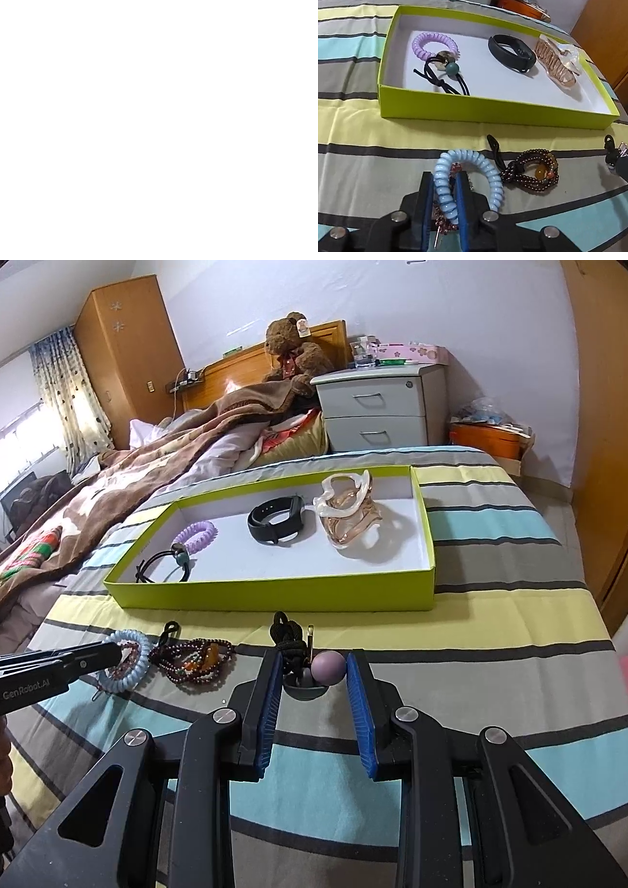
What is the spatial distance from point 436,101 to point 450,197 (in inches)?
2.62

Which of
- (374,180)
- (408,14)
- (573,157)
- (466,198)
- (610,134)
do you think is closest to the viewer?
(466,198)

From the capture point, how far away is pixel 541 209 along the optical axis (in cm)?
14.6

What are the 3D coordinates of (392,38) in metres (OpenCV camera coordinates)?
(-0.081, -0.090, 0.180)

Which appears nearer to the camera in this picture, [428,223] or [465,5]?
[428,223]

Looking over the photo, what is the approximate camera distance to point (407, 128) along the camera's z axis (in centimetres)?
14.9

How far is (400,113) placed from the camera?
14.5cm

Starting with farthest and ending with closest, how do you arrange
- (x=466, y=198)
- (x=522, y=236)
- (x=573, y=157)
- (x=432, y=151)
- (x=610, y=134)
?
1. (x=610, y=134)
2. (x=573, y=157)
3. (x=432, y=151)
4. (x=466, y=198)
5. (x=522, y=236)

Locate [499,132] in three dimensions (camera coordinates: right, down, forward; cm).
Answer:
(2.3, 0.6, 17.5)

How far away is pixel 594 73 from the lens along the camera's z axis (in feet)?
0.834

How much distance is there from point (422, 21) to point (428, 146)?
0.558ft

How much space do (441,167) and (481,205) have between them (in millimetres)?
46

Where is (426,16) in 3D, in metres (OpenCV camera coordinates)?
(-0.054, -0.139, 0.220)

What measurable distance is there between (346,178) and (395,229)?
72mm

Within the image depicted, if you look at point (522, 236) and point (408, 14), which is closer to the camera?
point (522, 236)

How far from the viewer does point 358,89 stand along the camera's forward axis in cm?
15.4

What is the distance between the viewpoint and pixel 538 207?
0.481ft

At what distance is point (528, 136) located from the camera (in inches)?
7.24

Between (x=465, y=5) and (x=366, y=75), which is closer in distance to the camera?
(x=366, y=75)

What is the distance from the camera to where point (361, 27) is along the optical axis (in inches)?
8.15

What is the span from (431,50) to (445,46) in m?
0.021

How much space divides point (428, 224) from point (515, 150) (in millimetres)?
109

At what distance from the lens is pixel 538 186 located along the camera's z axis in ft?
0.489
